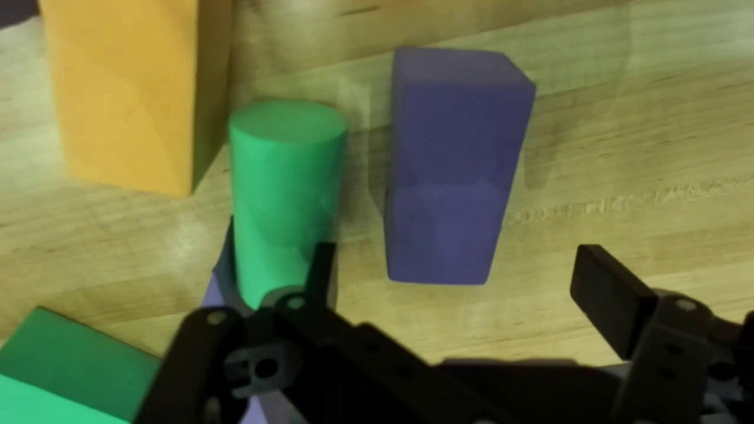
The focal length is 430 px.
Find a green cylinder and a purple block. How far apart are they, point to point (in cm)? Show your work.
Green cylinder: pixel (285, 194), depth ≈ 13.5 cm
Purple block: pixel (453, 171), depth ≈ 12.8 cm
Offset across the image ≈ 5.2 cm
Depth offset = 13.5 - 12.8 = 0.7 cm
Straight-line distance = √(offset across the image² + depth offset²) = √(5.2² + 0.7²) = 5.2 cm
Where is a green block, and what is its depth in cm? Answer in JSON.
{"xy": [65, 371], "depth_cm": 19.3}
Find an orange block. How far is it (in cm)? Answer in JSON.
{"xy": [124, 89], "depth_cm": 11.5}
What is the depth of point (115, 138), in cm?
12.2
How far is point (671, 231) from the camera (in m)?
0.196
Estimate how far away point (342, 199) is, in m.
0.181
